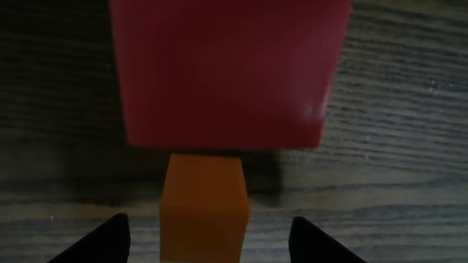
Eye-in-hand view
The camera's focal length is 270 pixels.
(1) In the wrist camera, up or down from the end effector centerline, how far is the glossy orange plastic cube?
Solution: 1.0 in up
